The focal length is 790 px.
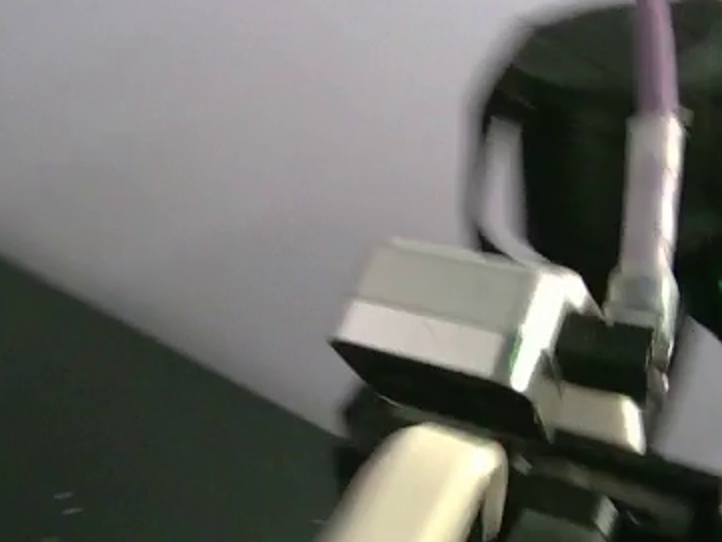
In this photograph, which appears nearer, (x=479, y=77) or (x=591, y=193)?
(x=591, y=193)

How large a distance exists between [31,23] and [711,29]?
63.8cm

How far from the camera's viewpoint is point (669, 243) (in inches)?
6.33

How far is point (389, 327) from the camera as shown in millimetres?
150

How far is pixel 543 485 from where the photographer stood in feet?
0.606

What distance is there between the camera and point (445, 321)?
0.483 feet

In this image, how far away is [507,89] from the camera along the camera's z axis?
0.726 feet

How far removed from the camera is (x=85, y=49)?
2.287 ft

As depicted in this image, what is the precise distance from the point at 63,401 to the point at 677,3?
0.507 metres

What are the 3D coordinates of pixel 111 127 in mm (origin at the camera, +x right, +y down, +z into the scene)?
(-230, -132, 718)

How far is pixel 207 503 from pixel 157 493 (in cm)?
3.8

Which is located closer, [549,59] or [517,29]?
[549,59]

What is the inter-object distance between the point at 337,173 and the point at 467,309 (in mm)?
559

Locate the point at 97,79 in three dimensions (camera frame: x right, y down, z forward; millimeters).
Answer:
(-238, -173, 705)

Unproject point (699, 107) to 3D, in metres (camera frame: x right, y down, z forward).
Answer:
(0.086, -0.042, 0.212)

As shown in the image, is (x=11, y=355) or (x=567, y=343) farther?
(x=11, y=355)

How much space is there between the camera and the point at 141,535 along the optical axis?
1.676ft

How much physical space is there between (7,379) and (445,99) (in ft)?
1.352

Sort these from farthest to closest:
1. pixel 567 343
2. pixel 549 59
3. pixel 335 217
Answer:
pixel 335 217 → pixel 549 59 → pixel 567 343

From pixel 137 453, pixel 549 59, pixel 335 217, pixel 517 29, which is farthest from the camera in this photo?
pixel 335 217

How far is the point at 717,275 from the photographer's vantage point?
26.4 cm

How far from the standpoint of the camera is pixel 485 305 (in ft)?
0.481

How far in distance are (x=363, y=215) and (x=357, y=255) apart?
0.038m
